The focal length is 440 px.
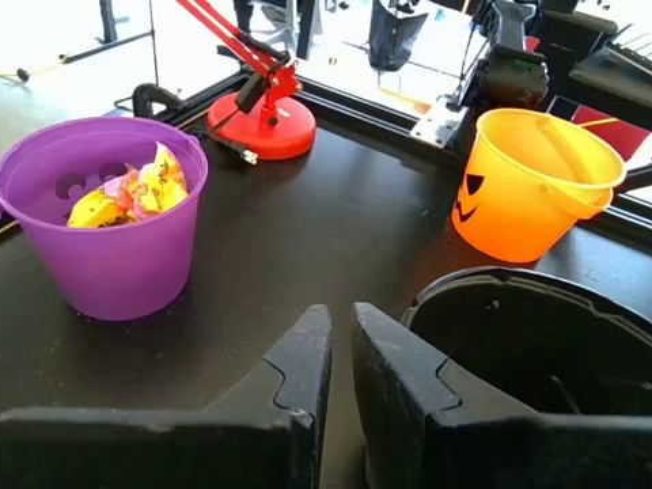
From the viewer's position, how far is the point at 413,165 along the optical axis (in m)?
0.61

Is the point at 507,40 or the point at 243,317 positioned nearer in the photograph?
the point at 243,317

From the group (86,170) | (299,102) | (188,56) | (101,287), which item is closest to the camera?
(101,287)

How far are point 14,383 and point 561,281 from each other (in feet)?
1.23

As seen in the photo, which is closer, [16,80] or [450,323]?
[450,323]

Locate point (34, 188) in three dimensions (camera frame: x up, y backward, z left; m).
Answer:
(0.045, -0.329, 0.232)

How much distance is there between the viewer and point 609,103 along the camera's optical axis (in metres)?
0.84

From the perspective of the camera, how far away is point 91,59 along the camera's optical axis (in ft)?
8.17

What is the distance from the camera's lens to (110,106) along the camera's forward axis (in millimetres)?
2164

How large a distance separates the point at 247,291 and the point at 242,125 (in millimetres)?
251

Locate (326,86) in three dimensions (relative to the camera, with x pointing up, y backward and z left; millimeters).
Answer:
(255, -712, 0)

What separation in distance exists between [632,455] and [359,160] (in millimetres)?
574

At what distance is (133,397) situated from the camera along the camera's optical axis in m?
0.31

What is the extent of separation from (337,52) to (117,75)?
1486 mm

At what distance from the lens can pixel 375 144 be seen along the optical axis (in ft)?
2.08

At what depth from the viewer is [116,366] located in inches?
12.77

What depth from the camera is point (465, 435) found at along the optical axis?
0.05m

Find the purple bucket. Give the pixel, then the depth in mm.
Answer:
(107, 265), 291 mm
